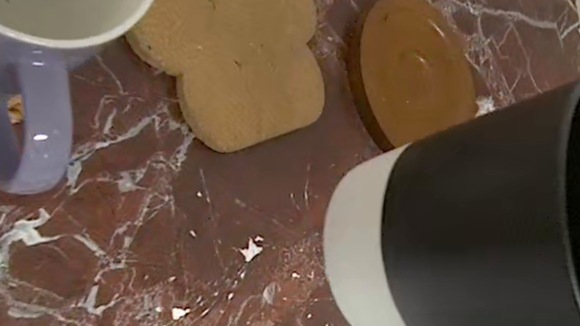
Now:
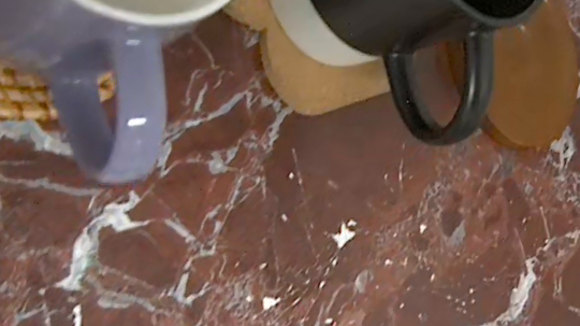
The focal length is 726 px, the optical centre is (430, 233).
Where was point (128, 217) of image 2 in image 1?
[38, 233]
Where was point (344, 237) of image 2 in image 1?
[251, 251]
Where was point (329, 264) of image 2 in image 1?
[237, 276]
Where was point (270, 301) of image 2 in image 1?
[179, 312]
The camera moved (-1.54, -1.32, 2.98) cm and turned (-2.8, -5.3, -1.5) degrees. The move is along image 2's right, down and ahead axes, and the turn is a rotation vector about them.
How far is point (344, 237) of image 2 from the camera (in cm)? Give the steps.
Same point in image 1: (251, 251)
Lens distortion: small
Corrected for the turn = (251, 251) rotated by (2.8, 5.3, 1.5) degrees = (321, 212)
Disparity in y = 212 - 237 = -25 px
Pixels from centre = 212 - 233 = -21 px
Depth = (focal length * move down - pixels from centre * move ahead) / disparity = (726 * (-1.32) - (-21) * 2.98) / (-25) = (-958.32 - (-62.58)) / (-25) = -895.74 / (-25) = 35.8 cm
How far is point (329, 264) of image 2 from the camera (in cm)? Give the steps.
Same point in image 1: (237, 276)
Lens distortion: small
Corrected for the turn = (237, 276) rotated by (2.8, 5.3, 1.5) degrees = (307, 236)
Disparity in y = 236 - 264 = -28 px
Pixels from centre = 236 - 233 = 3 px
Depth = (focal length * move down - pixels from centre * move ahead) / disparity = (726 * (-1.32) - 3 * 2.98) / (-28) = (-958.32 - 8.94) / (-28) = -967.26 / (-28) = 34.5 cm
